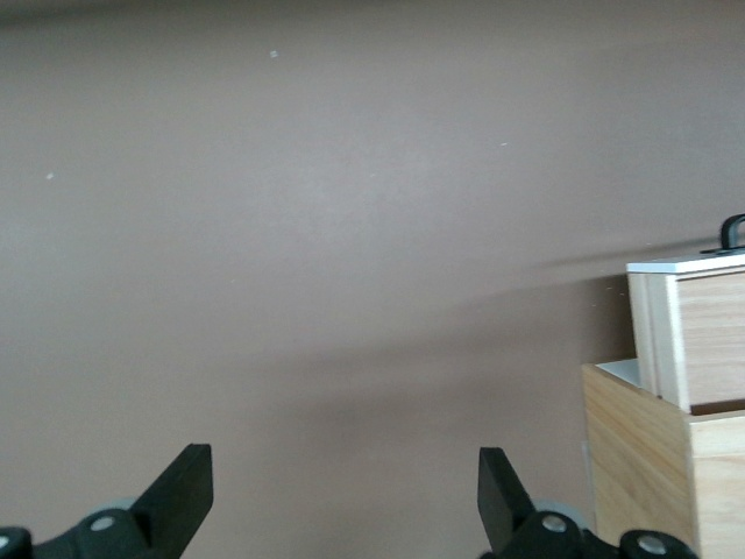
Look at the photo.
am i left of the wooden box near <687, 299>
yes
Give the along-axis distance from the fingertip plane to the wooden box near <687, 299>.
Still 0.255 m.
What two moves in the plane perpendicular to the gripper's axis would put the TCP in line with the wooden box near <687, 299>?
Shift 0.299 m to the right and 0.026 m up.
